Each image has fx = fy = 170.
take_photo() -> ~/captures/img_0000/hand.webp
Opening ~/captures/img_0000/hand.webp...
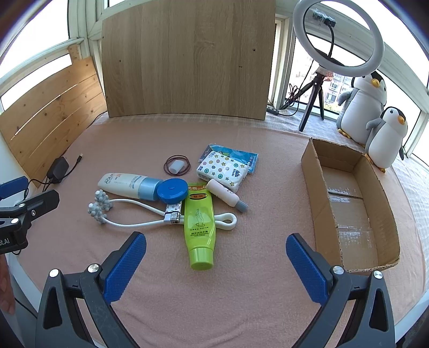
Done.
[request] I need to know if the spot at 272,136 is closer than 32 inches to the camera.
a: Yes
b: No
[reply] a
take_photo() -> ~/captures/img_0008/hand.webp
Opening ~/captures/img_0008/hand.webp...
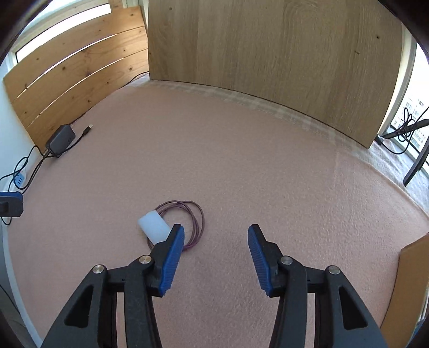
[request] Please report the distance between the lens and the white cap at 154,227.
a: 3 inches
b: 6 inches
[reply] b
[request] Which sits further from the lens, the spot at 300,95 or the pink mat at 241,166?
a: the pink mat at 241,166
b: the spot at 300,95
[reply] b
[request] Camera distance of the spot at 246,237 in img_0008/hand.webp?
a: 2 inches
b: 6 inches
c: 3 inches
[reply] b
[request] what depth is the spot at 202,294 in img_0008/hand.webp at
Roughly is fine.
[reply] 5 inches.
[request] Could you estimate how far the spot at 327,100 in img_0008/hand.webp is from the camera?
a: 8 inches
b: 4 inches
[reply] a
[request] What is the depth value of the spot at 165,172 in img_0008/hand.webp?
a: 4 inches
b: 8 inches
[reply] b
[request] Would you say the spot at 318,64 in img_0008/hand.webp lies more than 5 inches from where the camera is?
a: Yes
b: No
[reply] a
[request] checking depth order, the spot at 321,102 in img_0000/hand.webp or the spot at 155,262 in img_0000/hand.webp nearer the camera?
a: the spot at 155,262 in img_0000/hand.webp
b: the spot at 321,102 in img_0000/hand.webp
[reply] a
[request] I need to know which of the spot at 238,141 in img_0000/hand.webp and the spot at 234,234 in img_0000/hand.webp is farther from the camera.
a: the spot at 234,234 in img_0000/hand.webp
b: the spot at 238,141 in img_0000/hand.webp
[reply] b
